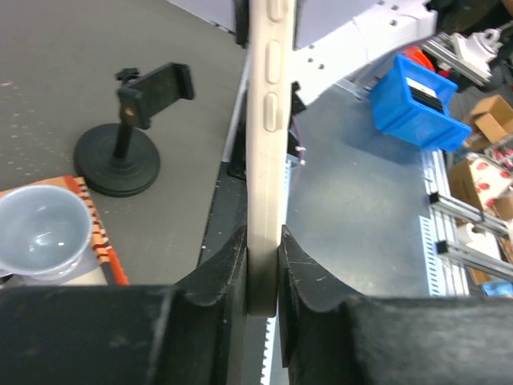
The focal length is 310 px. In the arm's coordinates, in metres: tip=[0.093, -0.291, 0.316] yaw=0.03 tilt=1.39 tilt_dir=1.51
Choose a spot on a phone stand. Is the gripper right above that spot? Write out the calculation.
Phone stand: pixel (116, 160)
Going straight down, the gripper lands at: (162, 313)
Error right in the image ≈ -0.092 m
Error up in the image ≈ 0.188 m
Image right, in the arm's axes = (cos(yaw), sin(yaw)) = (cos(0.03), sin(0.03)) = (1.000, 0.030)
Image up, in the arm's axes = (-sin(yaw), cos(yaw)) = (-0.030, 1.000)
Move = error right × image right + error up × image up = -0.092 × (1.000, 0.030) + 0.188 × (-0.030, 1.000) = (-0.098, 0.185) m
Goal = tip + move = (0.093, -0.291) + (-0.098, 0.185) = (-0.005, -0.106) m
Distance to move = √((-0.098)² + 0.185²) = 0.209 m
Lined up (within 0.02 m)? 0.209 ≥ 0.02, so no
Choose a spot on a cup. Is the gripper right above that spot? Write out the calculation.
Cup: pixel (45, 220)
Going straight down, the gripper lands at: (162, 313)
Error right in the image ≈ -0.143 m
Error up in the image ≈ 0.079 m
Image right, in the arm's axes = (cos(yaw), sin(yaw)) = (cos(0.03), sin(0.03)) = (1.000, 0.030)
Image up, in the arm's axes = (-sin(yaw), cos(yaw)) = (-0.030, 1.000)
Move = error right × image right + error up × image up = -0.143 × (1.000, 0.030) + 0.079 × (-0.030, 1.000) = (-0.145, 0.075) m
Goal = tip + move = (0.093, -0.291) + (-0.145, 0.075) = (-0.052, -0.216) m
Distance to move = √((-0.145)² + 0.075²) = 0.163 m
Lined up (within 0.02 m)? 0.163 ≥ 0.02, so no
